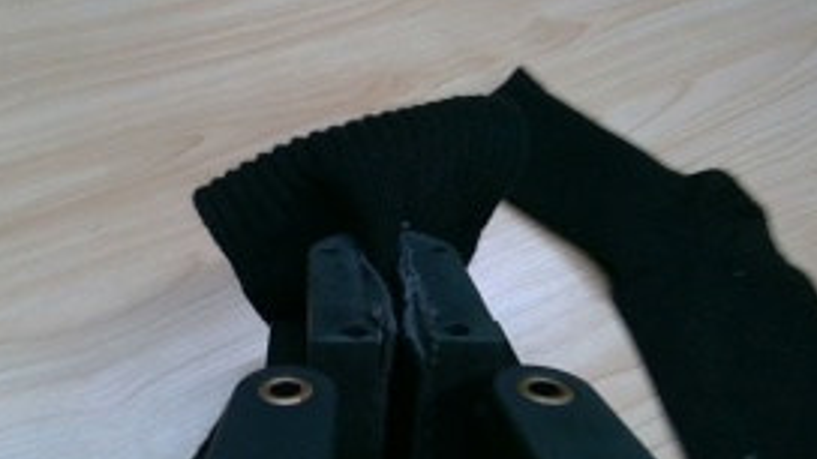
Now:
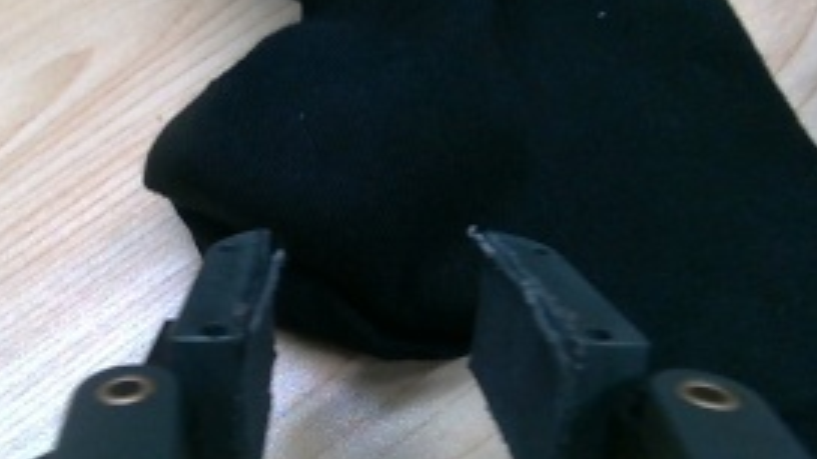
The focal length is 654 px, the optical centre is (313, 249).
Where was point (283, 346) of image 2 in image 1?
hidden
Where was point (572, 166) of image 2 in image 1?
[685, 327]
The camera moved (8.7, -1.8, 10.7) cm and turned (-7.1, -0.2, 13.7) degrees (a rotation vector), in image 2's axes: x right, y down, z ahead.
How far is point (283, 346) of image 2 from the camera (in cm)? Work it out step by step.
Match in image 1: hidden, so can't triangulate
Estimated depth ≈ 12.3 cm
